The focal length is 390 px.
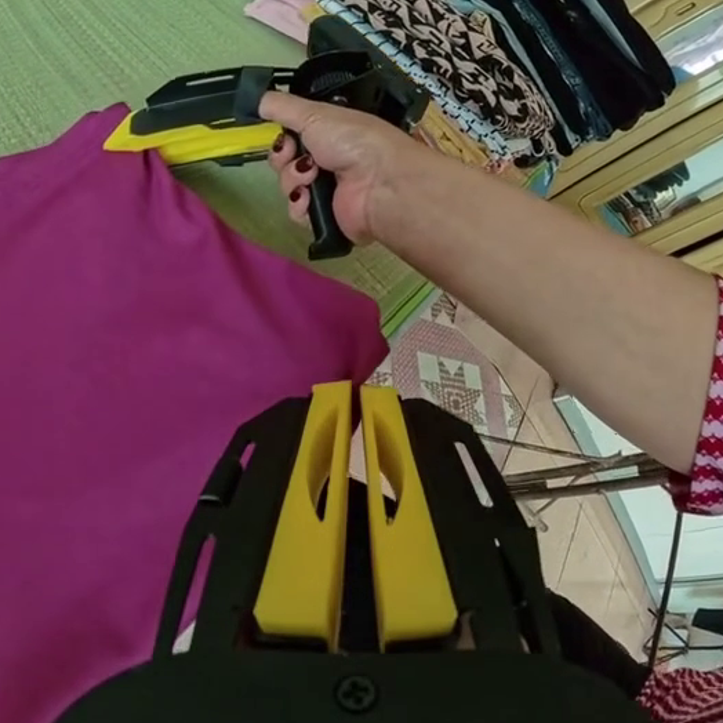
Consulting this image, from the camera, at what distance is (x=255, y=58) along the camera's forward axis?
0.487m

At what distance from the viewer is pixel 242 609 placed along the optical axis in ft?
0.190

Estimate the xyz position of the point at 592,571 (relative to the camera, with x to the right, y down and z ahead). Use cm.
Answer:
(133.2, 116.2, 176.1)

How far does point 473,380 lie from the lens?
1.561 meters

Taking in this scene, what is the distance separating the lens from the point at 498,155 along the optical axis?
1.765 ft

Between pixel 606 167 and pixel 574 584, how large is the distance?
1935 millimetres

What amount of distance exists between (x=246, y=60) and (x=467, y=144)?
356 millimetres

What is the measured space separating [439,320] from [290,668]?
1.557 metres

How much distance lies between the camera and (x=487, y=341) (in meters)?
1.700

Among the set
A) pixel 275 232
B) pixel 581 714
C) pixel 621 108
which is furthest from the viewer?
pixel 621 108

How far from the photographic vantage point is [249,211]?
374 millimetres

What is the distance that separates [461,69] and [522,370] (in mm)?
1568

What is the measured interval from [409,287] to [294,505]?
1.374ft

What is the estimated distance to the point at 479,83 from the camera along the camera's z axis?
45.1 centimetres

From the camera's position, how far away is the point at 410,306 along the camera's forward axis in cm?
44.3

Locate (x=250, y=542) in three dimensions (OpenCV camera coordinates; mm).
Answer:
(-23, 36, 71)

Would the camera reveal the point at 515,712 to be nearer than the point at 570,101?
Yes

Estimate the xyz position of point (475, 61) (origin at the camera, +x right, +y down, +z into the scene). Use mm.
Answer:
(160, -430, 449)

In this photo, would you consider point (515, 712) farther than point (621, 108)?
No

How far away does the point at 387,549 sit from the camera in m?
0.071

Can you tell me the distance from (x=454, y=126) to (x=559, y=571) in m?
1.909

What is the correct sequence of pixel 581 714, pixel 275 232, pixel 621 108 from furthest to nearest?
pixel 621 108
pixel 275 232
pixel 581 714

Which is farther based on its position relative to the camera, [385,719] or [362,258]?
[362,258]
